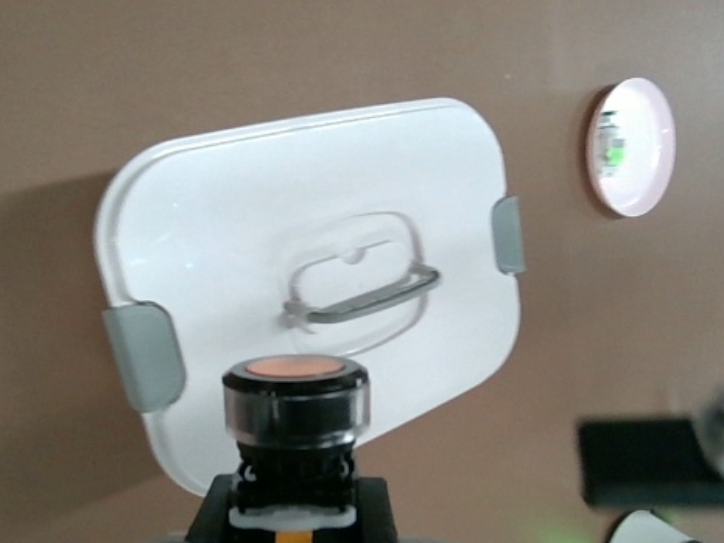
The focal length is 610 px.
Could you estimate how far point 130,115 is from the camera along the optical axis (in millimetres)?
479

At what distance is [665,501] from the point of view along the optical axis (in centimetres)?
21.8

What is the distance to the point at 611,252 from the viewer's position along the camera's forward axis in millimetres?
860

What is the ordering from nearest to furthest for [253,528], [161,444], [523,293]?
[253,528]
[161,444]
[523,293]

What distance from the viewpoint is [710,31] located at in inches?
37.81

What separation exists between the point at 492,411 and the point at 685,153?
0.526 meters

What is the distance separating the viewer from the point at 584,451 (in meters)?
0.229

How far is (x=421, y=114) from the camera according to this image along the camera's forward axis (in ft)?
1.499

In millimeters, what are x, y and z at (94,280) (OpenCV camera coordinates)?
(-214, 7, 471)

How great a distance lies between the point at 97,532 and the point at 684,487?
452mm

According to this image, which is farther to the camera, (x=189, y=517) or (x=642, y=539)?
(x=642, y=539)

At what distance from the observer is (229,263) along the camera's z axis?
37.7 cm

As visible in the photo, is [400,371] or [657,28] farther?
[657,28]

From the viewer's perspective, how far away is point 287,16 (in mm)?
552

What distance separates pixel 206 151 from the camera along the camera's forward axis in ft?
1.192

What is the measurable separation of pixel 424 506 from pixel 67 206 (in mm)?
501

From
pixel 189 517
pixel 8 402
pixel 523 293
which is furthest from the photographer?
pixel 523 293

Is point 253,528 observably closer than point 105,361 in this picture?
Yes

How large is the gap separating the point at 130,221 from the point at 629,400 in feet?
2.688

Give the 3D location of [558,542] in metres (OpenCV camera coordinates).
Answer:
(0.279, 0.385, 0.846)

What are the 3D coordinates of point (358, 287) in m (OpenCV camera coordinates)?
(-0.003, 0.011, 0.434)

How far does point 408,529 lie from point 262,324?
408 mm

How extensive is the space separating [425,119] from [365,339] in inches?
6.74
